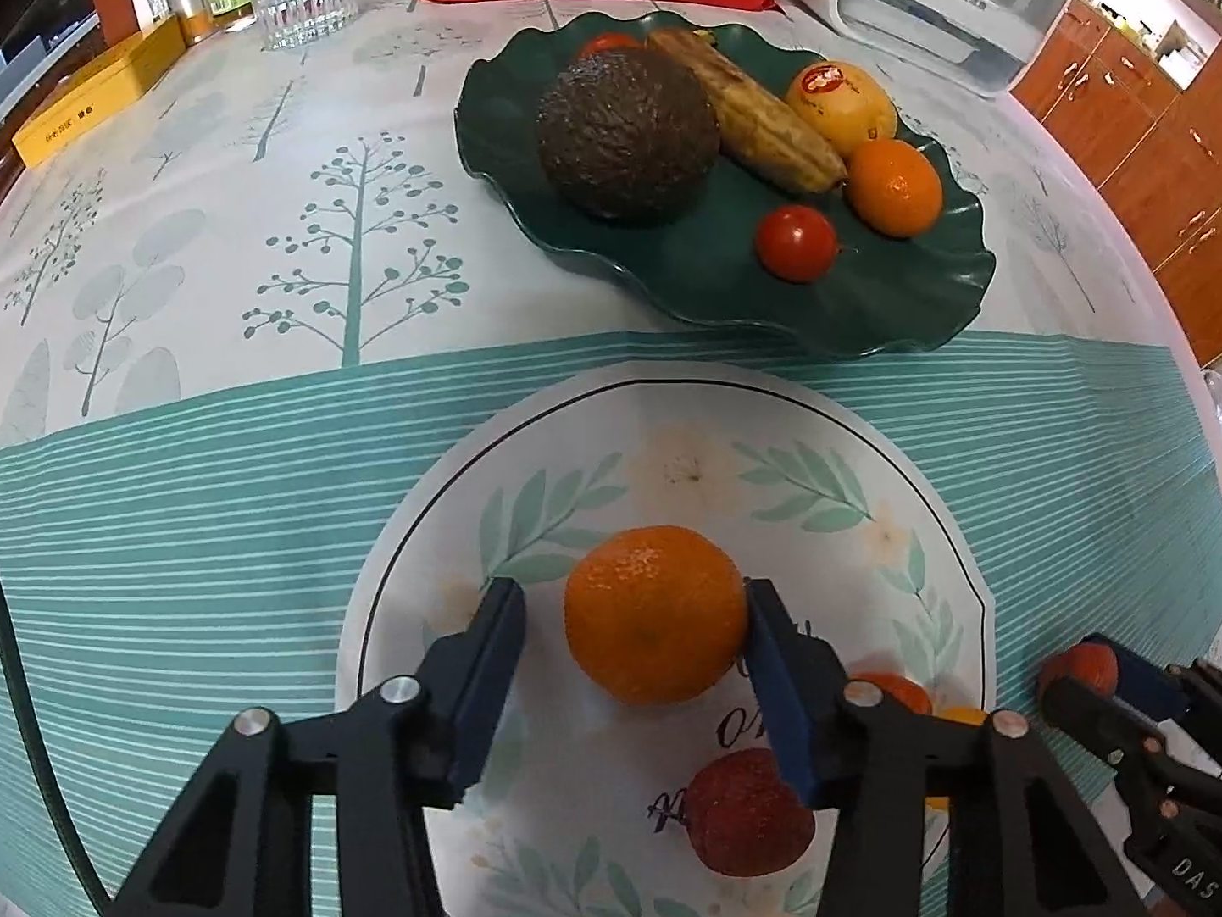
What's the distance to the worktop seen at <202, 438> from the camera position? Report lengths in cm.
12.6 cm

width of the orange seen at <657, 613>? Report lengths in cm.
3.8 cm

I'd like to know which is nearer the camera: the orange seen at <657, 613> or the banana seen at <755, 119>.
The orange

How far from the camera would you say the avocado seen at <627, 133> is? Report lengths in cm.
12.9 cm

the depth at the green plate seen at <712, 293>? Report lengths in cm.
15.2 cm

